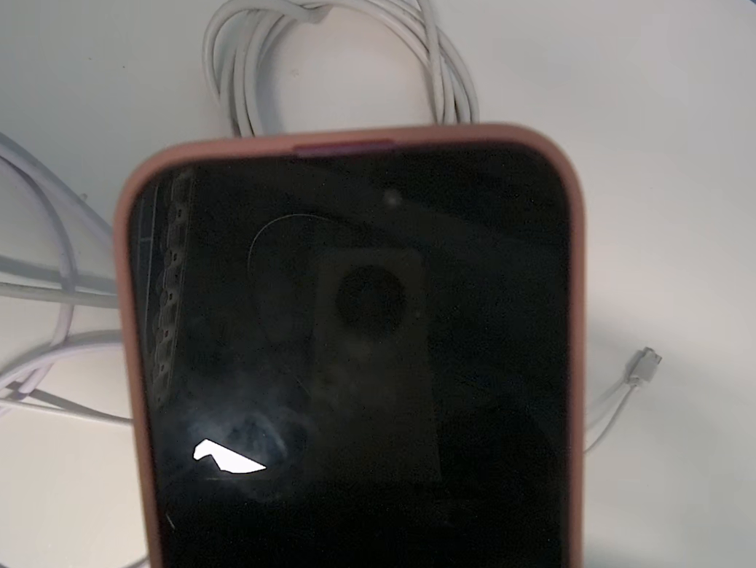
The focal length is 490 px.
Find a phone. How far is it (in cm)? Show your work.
Position in the image: (425, 469)
Edges: (139, 452), (581, 448)
Apparent size = √((581 − 139)² + (452 − 448)²) = 442 px
Physical size ≈ 6.8 cm
Distance from the camera = focal length × physical size ÷ apparent size = 490 × 6.8 ÷ 442 = 7.5 cm
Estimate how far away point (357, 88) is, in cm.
23.8
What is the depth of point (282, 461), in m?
0.076
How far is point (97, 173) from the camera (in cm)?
20.1
